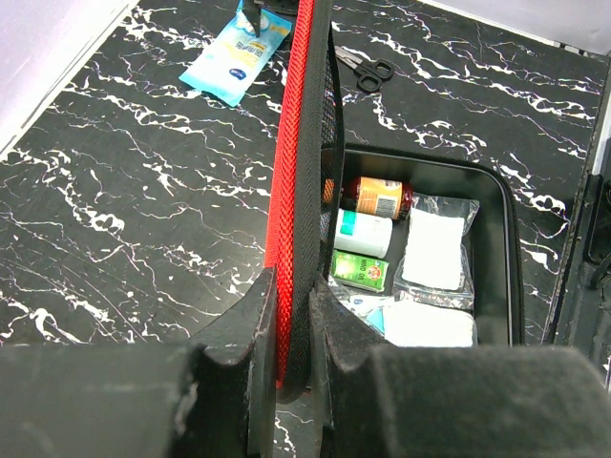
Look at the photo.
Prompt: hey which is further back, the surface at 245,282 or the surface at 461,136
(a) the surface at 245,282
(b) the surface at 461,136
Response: b

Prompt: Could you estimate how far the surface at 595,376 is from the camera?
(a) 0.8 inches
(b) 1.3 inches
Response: b

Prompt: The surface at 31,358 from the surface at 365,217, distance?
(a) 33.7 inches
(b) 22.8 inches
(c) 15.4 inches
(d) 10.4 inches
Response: c

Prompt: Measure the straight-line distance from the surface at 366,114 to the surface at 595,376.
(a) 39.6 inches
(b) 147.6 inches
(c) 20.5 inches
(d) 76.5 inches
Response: c

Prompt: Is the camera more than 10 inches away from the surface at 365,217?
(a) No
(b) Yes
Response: b

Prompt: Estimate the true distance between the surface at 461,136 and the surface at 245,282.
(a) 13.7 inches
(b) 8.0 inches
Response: a

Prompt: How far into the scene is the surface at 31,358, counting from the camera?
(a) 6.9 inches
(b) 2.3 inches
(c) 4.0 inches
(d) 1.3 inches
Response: d

